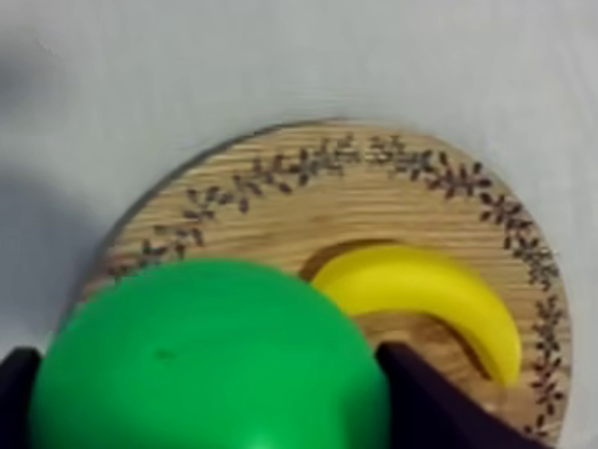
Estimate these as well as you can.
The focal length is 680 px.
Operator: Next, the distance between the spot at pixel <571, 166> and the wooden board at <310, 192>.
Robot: Approximately 7.5 inches
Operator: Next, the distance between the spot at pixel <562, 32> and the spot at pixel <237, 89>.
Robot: Approximately 9.2 inches
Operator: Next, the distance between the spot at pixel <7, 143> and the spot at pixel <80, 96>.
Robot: Approximately 1.8 inches
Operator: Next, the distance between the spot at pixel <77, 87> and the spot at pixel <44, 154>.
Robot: Approximately 1.5 inches
